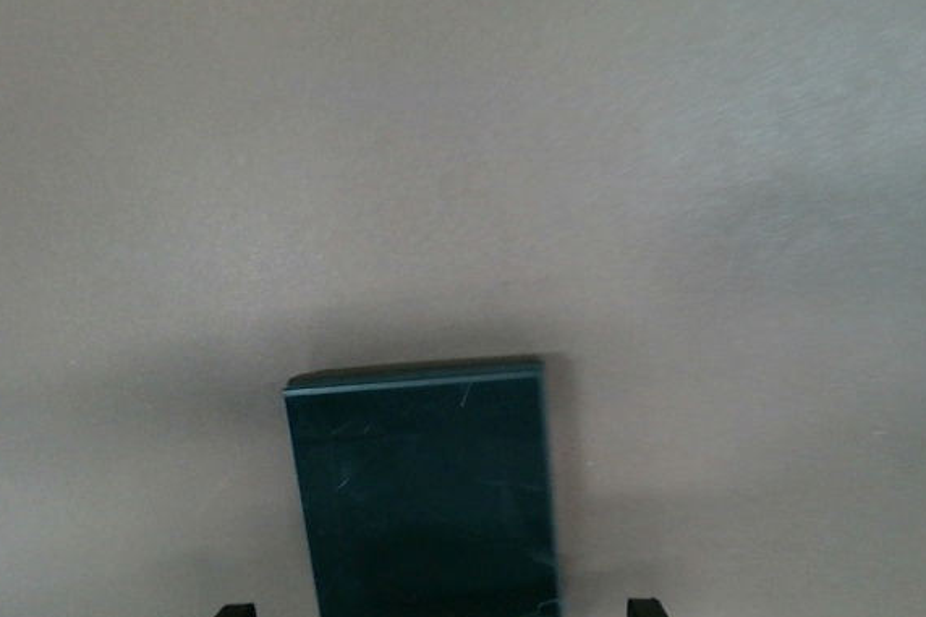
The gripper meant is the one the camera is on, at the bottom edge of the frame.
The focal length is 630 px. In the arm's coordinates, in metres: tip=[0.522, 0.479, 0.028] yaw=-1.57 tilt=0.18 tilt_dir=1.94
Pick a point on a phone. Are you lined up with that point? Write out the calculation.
Phone: pixel (424, 509)
Spot straight below the gripper: (452, 590)
Gap right in the picture ≈ -0.007 m
Gap up in the picture ≈ 0.024 m
Picture right, in the arm's axes = (cos(yaw), sin(yaw)) = (cos(-1.57), sin(-1.57)) = (0.001, -1.000)
Picture up, in the arm's axes = (-sin(yaw), cos(yaw)) = (1.000, 0.001)
Move = gap right × picture right + gap up × picture up = -0.007 × (0.001, -1.000) + 0.024 × (1.000, 0.001) = (0.024, 0.007) m
Target = tip + move = (0.522, 0.479) + (0.024, 0.007) = (0.546, 0.486) m
Distance to move = √(0.024² + 0.007²) = 0.025 m
Lined up (within 0.02 m)? 0.025 ≥ 0.02, so no
